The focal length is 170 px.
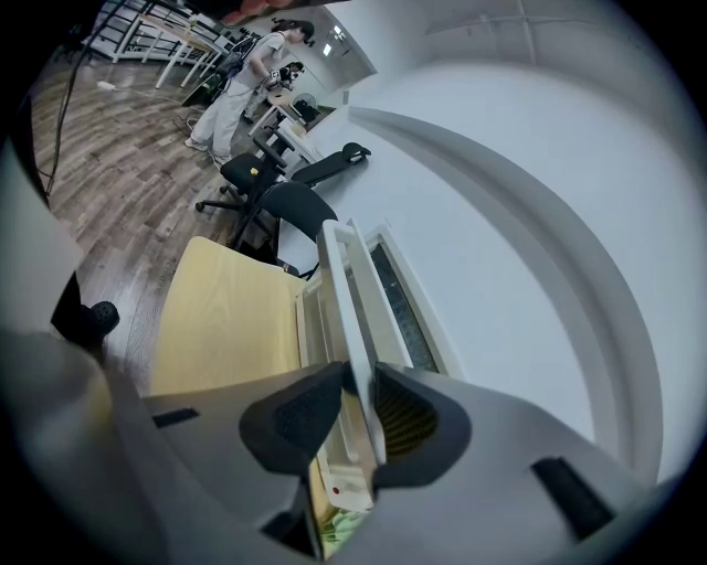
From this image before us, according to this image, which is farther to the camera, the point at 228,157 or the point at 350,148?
the point at 228,157

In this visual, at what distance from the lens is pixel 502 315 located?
42.2 centimetres

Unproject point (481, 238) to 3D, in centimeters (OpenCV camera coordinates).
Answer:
(45.9, -16.3, 53.0)

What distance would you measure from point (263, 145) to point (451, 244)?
1042 mm

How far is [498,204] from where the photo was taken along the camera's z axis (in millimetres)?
517

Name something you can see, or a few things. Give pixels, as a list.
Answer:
- white handle bar [351, 313]

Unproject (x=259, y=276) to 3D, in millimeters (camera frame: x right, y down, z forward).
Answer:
(-220, -13, 340)

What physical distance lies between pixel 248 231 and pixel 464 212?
5.206 ft

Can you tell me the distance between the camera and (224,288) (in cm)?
25.6

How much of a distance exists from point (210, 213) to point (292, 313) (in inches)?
51.69

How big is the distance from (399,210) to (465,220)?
32.3 cm

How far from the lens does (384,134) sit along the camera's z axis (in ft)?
3.611

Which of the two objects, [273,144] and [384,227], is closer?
[384,227]

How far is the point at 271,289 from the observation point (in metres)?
0.352

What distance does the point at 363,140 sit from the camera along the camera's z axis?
1242 millimetres

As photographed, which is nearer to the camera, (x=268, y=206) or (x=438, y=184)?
(x=268, y=206)

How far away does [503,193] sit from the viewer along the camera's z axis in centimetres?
51.3

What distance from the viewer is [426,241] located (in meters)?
0.651
